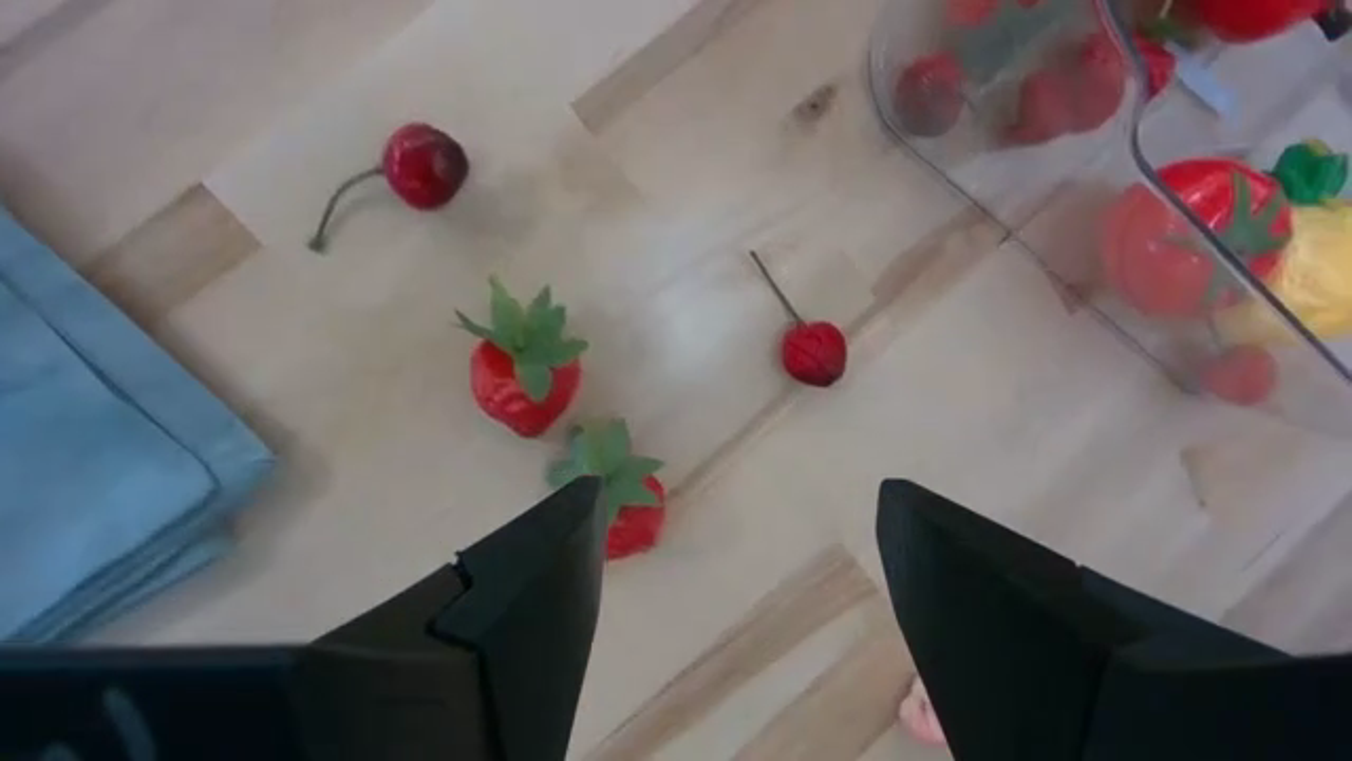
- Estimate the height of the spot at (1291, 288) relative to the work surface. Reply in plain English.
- It's 3.9 cm up.
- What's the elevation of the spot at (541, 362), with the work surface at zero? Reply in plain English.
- It's 3.1 cm up.
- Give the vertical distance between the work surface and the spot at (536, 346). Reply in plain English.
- It's 2.9 cm up.
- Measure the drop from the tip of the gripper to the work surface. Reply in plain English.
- I'd estimate 12.4 cm.
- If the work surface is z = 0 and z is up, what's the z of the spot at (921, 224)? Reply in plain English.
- It's 0.0 cm up.
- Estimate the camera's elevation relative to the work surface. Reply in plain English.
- It's 22.2 cm up.
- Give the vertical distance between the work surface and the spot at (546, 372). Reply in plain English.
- It's 3.1 cm up.
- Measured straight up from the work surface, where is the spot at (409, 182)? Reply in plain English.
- It's 1.7 cm up.
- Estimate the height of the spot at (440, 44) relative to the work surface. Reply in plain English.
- It's 0.0 cm up.
